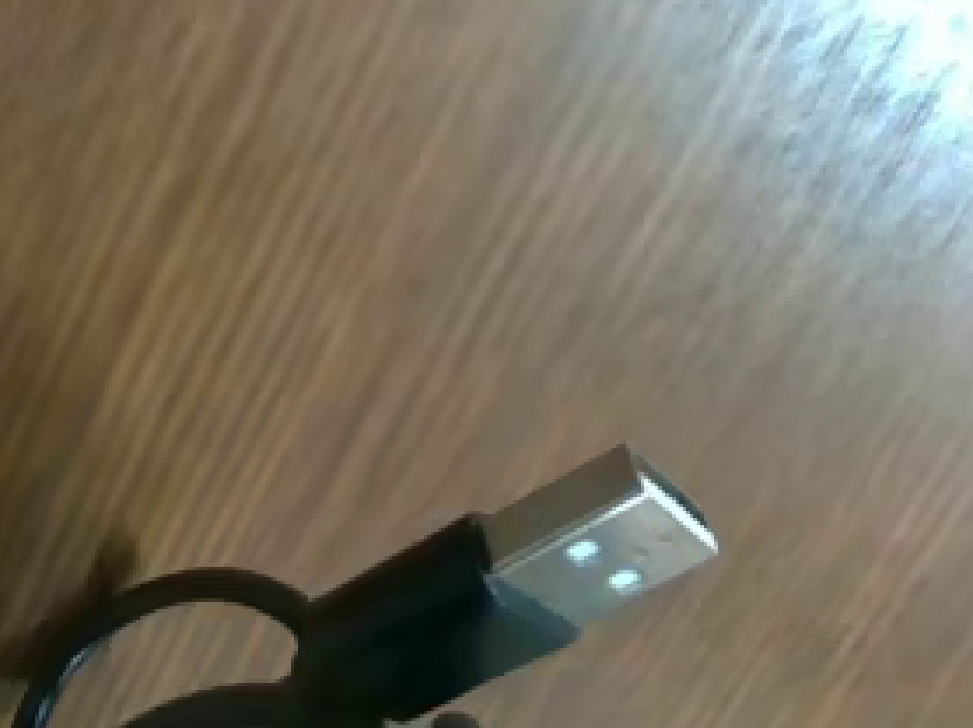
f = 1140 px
Prompt: In this image, is the silver USB plug @ <603, 533> narrower than 0.035 metres?
Response: yes

